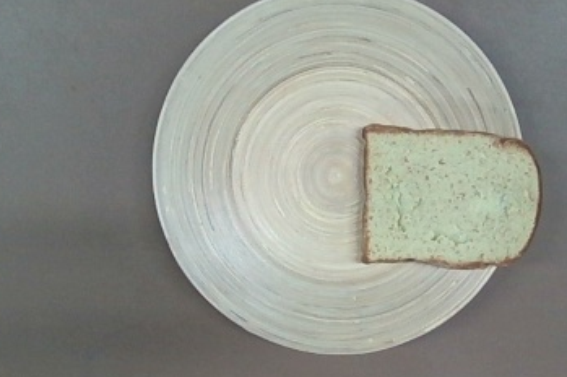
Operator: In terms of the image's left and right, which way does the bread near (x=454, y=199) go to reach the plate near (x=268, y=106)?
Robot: Left
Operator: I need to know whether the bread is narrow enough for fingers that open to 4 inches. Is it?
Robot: No
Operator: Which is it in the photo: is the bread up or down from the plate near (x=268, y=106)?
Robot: Down
